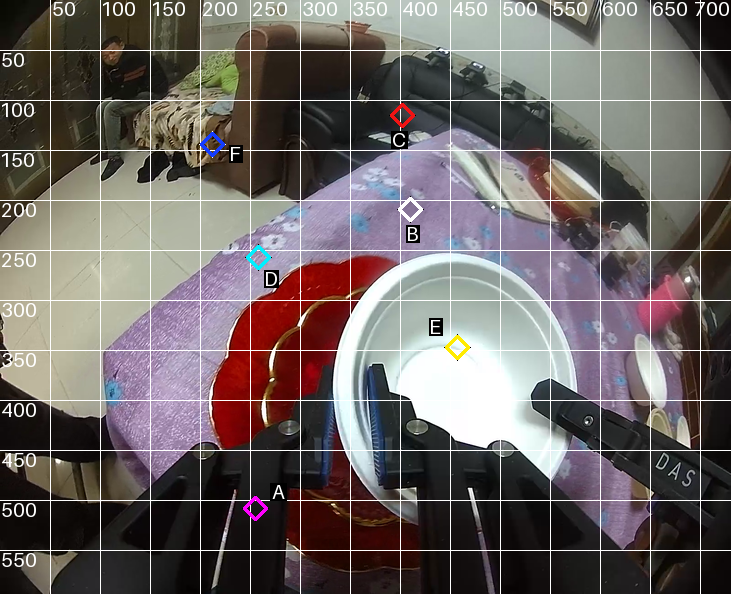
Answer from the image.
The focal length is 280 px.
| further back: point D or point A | Point D |
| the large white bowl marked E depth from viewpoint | 6 inches |
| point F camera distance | 47 inches |
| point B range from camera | 13 inches |
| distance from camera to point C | 50 inches |
